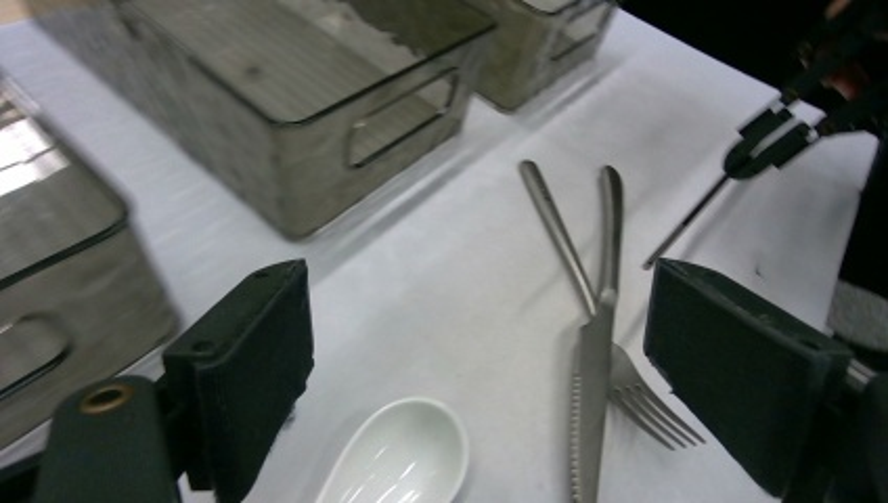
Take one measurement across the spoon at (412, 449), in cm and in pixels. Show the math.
True span ≈ 4.9 cm
Opposite edges: (344, 449), (468, 449)
Apparent span = 468 − 344 = 124 px
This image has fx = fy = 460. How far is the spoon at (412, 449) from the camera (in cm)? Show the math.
Depth = focal length × true span ÷ apparent span = 460 × 4.9 ÷ 124 = 18.2 cm
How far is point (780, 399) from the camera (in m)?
0.066
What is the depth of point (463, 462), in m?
0.179
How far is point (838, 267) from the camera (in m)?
0.310
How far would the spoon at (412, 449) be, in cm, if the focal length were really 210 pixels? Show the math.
Depth = focal length × true span ÷ apparent span = 210 × 4.9 ÷ 124 = 8.3 cm
